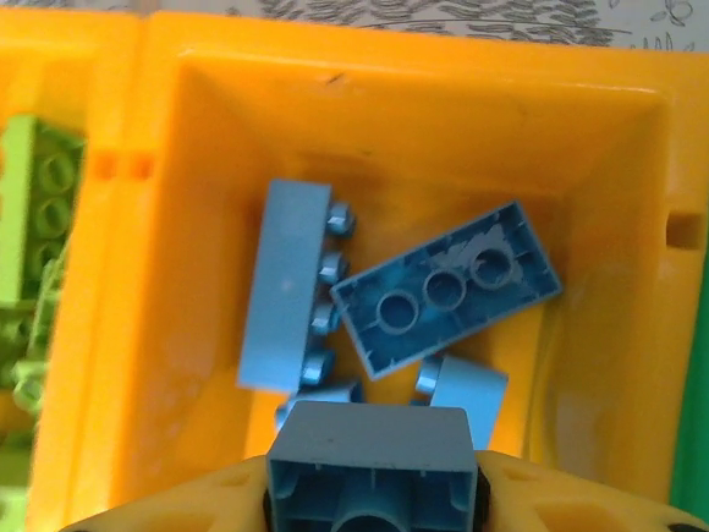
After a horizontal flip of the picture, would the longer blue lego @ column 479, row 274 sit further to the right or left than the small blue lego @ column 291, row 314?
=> left
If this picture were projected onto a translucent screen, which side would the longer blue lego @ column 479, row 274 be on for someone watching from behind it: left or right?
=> left
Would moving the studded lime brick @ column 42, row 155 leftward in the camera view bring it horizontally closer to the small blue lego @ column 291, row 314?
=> no
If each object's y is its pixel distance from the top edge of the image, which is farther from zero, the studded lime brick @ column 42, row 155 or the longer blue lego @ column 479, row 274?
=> the longer blue lego
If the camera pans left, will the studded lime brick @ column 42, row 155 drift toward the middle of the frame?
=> yes
